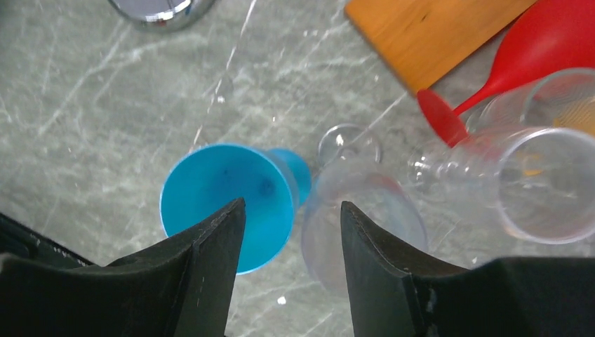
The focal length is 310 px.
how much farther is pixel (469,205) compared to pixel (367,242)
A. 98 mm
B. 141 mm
A
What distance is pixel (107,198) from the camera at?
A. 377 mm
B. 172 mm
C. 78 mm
A
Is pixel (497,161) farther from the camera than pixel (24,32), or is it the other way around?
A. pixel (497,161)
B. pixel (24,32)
B
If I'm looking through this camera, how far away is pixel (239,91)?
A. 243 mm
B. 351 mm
B
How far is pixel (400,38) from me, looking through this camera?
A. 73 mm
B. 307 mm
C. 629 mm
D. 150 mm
B
